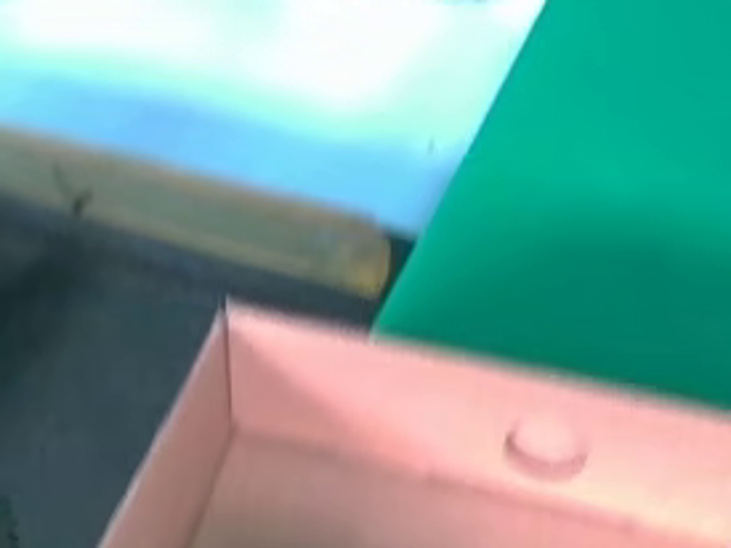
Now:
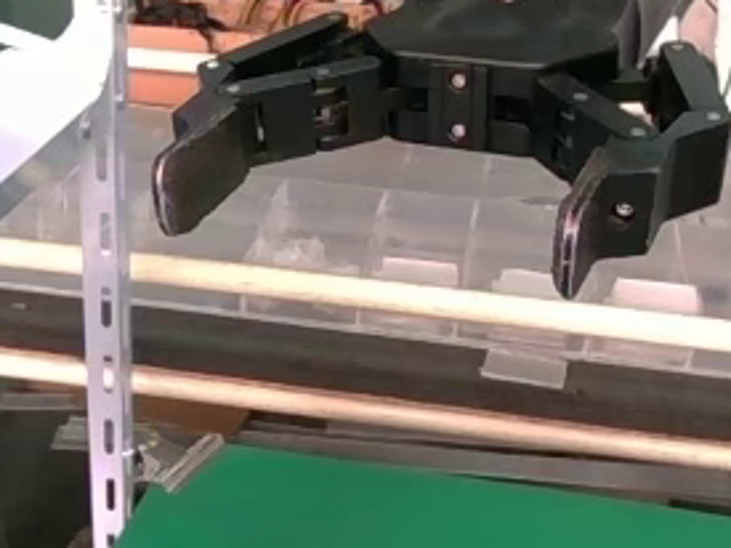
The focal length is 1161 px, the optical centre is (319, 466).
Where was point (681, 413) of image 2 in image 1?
out of view
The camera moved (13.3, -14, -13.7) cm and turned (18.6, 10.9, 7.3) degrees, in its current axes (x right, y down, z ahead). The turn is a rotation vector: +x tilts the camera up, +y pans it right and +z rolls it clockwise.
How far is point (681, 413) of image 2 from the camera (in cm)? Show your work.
Same point in image 1: out of view, so can't triangulate
Depth ≈ 95.4 cm
